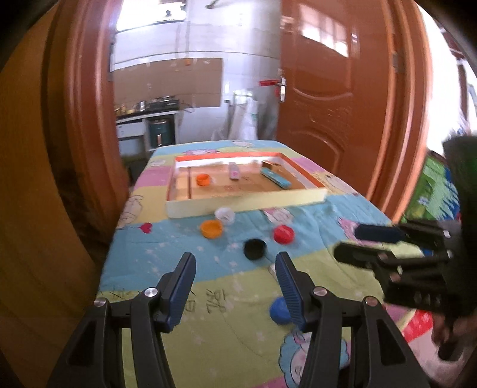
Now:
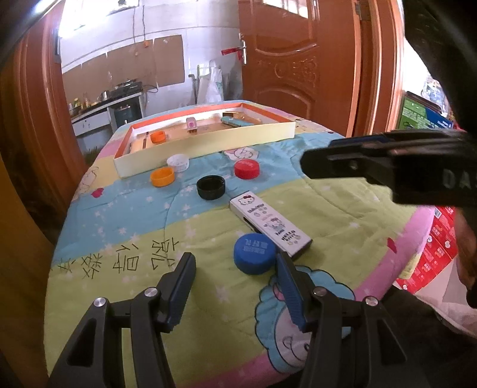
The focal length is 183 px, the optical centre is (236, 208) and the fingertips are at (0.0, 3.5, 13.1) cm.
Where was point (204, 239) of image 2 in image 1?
[249, 295]
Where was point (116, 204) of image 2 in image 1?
[168, 246]
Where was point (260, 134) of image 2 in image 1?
[296, 198]
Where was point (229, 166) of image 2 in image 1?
[268, 228]
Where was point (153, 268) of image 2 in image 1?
[208, 312]
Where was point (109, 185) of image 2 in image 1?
[158, 223]
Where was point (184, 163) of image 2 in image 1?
[230, 219]
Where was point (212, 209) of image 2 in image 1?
[255, 269]
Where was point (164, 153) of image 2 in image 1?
[212, 204]
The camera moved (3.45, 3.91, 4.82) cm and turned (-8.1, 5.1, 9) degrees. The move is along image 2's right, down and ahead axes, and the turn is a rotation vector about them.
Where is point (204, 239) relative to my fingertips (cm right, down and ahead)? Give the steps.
Same point in image 1: (249, 295)
Lens distortion: too large to triangulate
Depth ≈ 14.4 cm
Right of the camera = (x - centre x) × depth / focal length = (204 - 236) × 14.4 / 183 = -2.5 cm
Down from the camera = (y - centre y) × depth / focal length = (239 - 208) × 14.4 / 183 = 2.4 cm
Offset = (right, down, depth) - fingertips = (-2.5, 2.4, 14.4) - (0.0, 3.5, 13.1) = (-2.5, -1.1, 1.3) cm
Between the fingers? no
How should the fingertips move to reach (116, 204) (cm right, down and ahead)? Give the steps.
Same point in image 1: (168, 246)
Lens distortion: too large to triangulate
Depth ≈ 18.0 cm
Right of the camera ≈ -14.1 cm
Down from the camera ≈ -0.5 cm
Offset = (right, down, depth) - fingertips = (-14.1, -0.5, 18.0) - (0.0, 3.5, 13.1) = (-14.1, -4.0, 4.9) cm
Between the fingers? no
